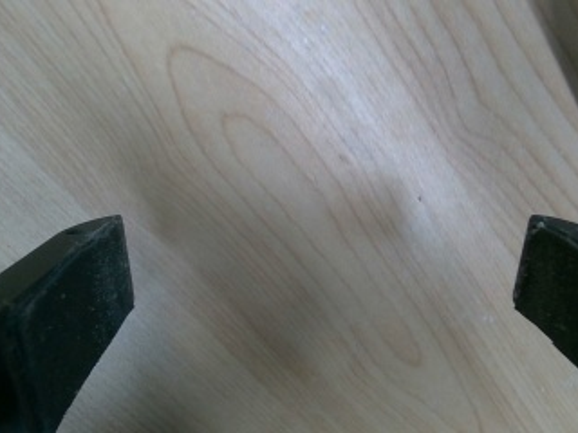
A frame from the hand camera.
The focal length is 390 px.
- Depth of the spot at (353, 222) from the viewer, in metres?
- 0.119 m
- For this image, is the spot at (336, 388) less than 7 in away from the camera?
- yes
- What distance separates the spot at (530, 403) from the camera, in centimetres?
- 14.3 cm
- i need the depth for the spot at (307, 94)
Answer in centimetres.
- 10.9 cm
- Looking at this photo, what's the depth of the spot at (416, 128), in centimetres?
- 11.6 cm
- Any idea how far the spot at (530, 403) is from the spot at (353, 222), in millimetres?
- 101 mm
